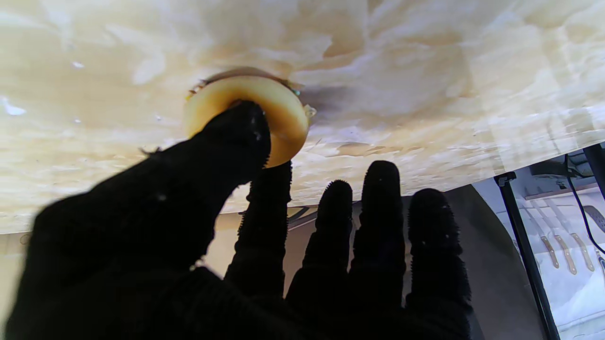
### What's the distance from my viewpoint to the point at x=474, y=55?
10.3 cm.

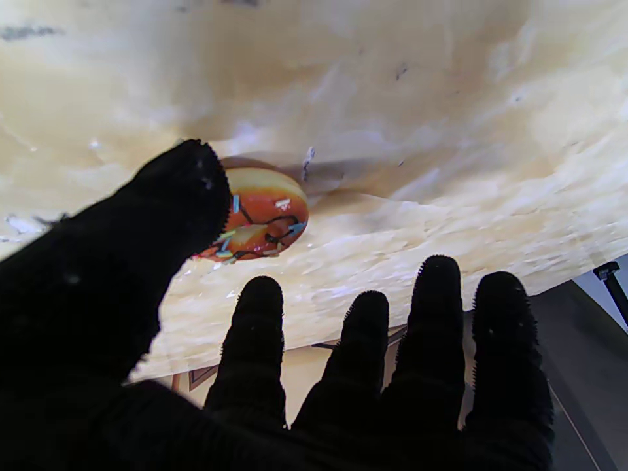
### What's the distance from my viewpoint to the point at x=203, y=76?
8.8 cm.

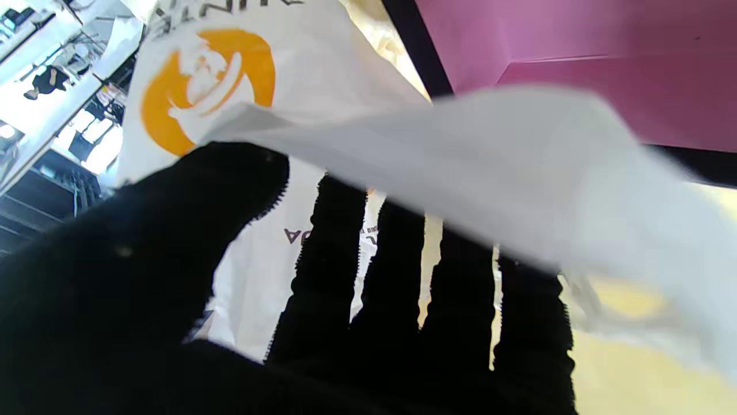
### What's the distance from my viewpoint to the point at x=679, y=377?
26.9 cm.

